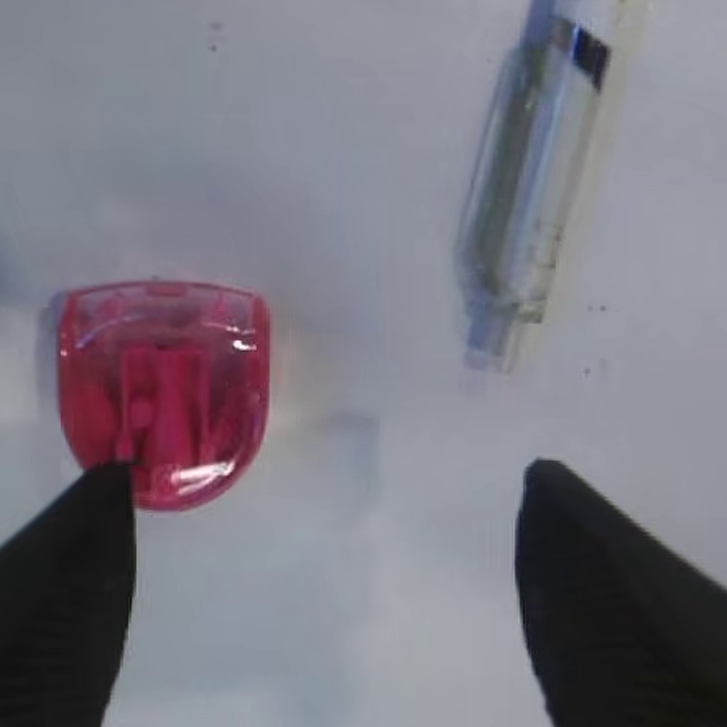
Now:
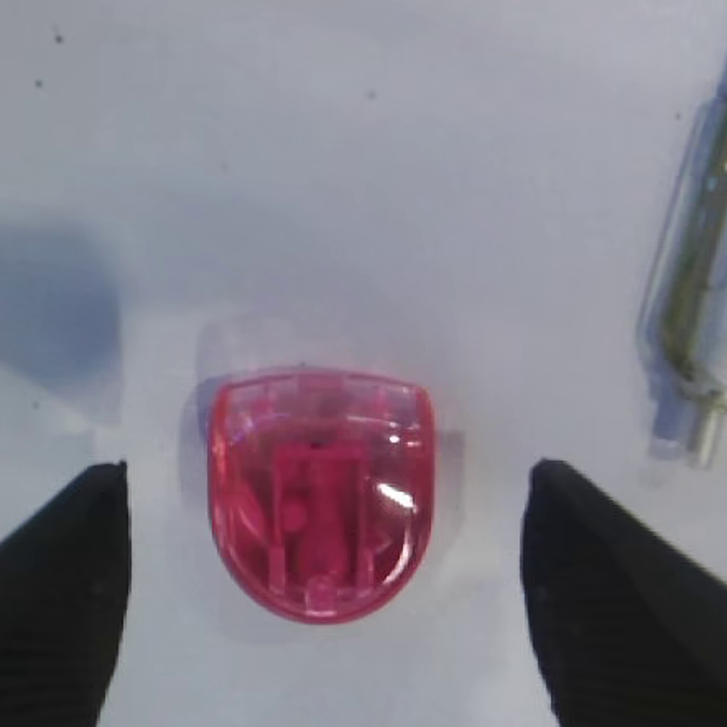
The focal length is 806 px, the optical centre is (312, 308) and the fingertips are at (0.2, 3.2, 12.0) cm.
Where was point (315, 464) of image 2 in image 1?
[161, 364]
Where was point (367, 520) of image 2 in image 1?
[209, 414]
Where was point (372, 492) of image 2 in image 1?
[214, 389]
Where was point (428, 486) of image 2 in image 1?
[264, 384]
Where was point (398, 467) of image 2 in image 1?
[238, 367]
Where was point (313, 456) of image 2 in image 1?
[159, 356]
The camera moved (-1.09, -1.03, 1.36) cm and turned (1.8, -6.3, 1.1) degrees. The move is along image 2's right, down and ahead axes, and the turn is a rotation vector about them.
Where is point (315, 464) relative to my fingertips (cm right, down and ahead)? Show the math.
In image 1: (161, 364)
Lens distortion: small
Without the rotation = (161, 364) rotated by (-1.8, 6.3, -1.1) degrees = (252, 391)
Parallax in y = 391 - 464 = -73 px
Pixels from centre = 391 - 308 = 83 px
Depth = (focal length · move down - pixels from centre · move ahead) / parallax = (806 · (-1.03) - 83 · 1.36) / (-73) = (-830.18 - 112.88) / (-73) = -943.06 / (-73) = 12.9 cm
Right of the camera = (x - centre x) · depth / focal length = (315 - 312) · 12.9 / 806 = 0.0 cm
Down from the camera = (y - centre y) · depth / focal length = (464 - 308) · 12.9 / 806 = 2.5 cm
Offset = (right, down, depth) - fingertips = (0.0, 2.5, 12.9) - (0.2, 3.2, 12.0) = (-0.2, -0.7, 0.9) cm
Between the fingers? maybe
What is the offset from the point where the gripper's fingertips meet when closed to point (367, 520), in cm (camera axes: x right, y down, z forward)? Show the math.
In image 1: (209, 414)
Lens distortion: small
Without the rotation = (209, 414) rotated by (-1.8, 6.3, -1.1) degrees = (300, 440)
Parallax in y = 440 - 520 = -80 px
Pixels from centre = 440 - 308 = 132 px
Depth = (focal length · move down - pixels from centre · move ahead) / parallax = (806 · (-1.03) - 132 · 1.36) / (-80) = (-830.18 - 179.52) / (-80) = -1009.7 / (-80) = 12.6 cm
Right of the camera = (x - centre x) · depth / focal length = (367 - 312) · 12.6 / 806 = 0.9 cm
Down from the camera = (y - centre y) · depth / focal length = (520 - 308) · 12.6 / 806 = 3.3 cm
Offset = (right, down, depth) - fingertips = (0.9, 3.3, 12.6) - (0.2, 3.2, 12.0) = (0.7, 0.1, 0.6) cm
Between the fingers? yes
